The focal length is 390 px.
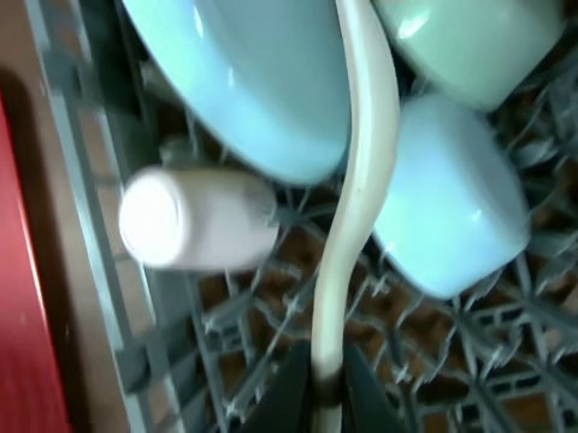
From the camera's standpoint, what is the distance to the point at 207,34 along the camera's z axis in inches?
5.62

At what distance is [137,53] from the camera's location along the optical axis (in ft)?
1.049

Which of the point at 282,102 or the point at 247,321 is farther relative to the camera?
the point at 247,321

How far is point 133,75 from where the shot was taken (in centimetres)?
31.3

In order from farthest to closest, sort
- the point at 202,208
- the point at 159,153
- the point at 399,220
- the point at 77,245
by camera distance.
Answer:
the point at 77,245 → the point at 159,153 → the point at 202,208 → the point at 399,220

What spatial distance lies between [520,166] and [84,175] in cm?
27.3

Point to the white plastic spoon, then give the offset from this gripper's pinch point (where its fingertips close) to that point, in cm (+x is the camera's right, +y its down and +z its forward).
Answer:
(357, 206), offset (0.6, -3.7, -1.5)

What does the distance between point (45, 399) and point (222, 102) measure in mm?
350

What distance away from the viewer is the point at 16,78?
1.206 ft

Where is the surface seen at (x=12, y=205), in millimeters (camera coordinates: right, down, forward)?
(-245, -10, 369)

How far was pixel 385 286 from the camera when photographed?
0.279 metres

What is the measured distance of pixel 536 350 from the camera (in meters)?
0.274

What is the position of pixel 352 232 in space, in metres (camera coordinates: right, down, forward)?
(0.013, 0.003, 0.080)

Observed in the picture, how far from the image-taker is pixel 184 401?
0.946 ft

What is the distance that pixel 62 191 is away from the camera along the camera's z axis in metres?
0.361

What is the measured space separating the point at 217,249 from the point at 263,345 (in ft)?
0.389

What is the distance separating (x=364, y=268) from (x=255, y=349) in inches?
4.44

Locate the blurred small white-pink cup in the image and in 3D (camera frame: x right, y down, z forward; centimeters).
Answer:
[194,217], at (-5.2, 0.0, 22.5)

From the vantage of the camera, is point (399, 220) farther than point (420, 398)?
No
